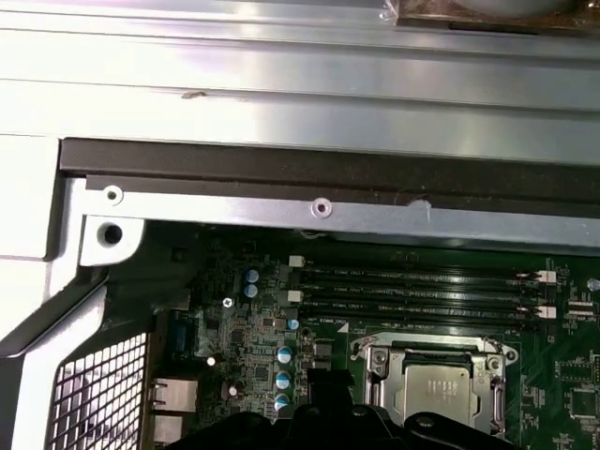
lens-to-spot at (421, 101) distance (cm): 27
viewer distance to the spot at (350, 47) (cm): 28
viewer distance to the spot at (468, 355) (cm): 22
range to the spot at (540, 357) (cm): 23
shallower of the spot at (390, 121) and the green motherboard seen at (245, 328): green motherboard seen at (245, 328)
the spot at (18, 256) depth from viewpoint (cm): 9
